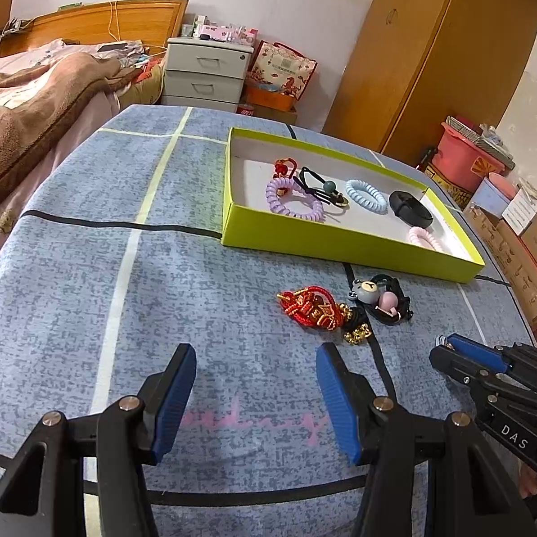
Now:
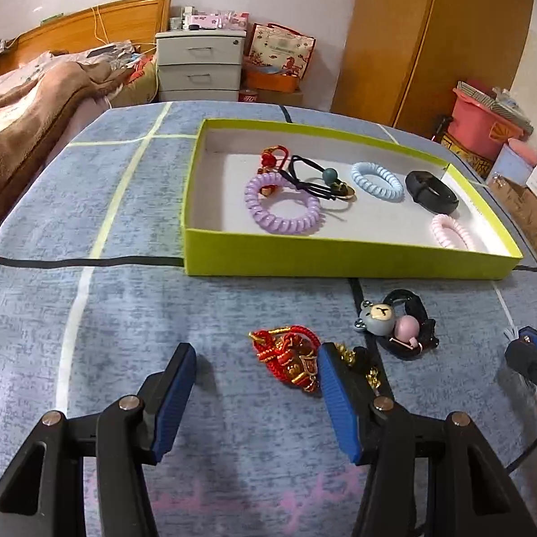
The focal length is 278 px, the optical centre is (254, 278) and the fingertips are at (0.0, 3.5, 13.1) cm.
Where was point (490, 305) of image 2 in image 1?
[455, 300]
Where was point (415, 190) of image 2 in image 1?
[396, 206]
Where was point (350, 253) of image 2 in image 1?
[348, 242]
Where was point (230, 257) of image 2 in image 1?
[260, 232]
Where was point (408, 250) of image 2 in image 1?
[391, 244]
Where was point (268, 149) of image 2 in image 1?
[280, 160]
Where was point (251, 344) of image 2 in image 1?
[275, 298]
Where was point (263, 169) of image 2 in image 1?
[278, 175]
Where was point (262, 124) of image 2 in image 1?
[276, 139]
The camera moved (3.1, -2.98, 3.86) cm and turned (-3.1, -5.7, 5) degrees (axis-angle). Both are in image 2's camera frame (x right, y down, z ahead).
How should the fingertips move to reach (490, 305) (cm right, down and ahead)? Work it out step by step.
In image 1: (455, 300)
Lens distortion: too large to triangulate
Depth by eye ≈ 16.3 cm
Right of the camera ≈ 19.1 cm
Down from the camera ≈ 2.2 cm
Offset = (right, down, depth) - fingertips = (19.1, 2.2, 16.3) - (0.0, 3.5, 13.1) = (19.1, -1.3, 3.2) cm
Between the fingers? no
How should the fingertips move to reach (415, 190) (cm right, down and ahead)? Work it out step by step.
In image 1: (396, 206)
Lens distortion: noticeable, but triangulation still works here
With the camera's turn undone = (396, 206) rotated by (3.1, 5.7, -5) degrees = (428, 171)
Parallax in y = 171 - 190 = -19 px
Pixels from centre = 171 - 278 = -107 px
Depth = (focal length · move down - pixels from centre · move ahead) / parallax = (278 · (-2.98) - (-107) · 3.86) / (-19) = (-828.44 - (-413.02)) / (-19) = -415.42 / (-19) = 21.9 cm
Right of the camera ≈ 15.1 cm
Down from the camera ≈ -8.2 cm
Offset = (right, down, depth) - fingertips = (15.1, -8.2, 21.9) - (0.0, 3.5, 13.1) = (15.1, -11.7, 8.8) cm
Between the fingers? no
